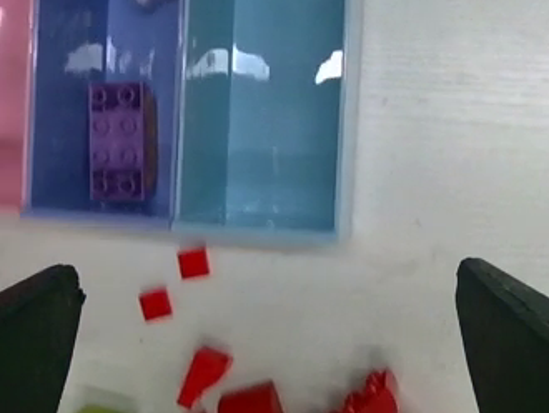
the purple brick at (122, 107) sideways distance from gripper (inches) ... left: 3.3
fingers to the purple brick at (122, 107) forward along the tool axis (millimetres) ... 180
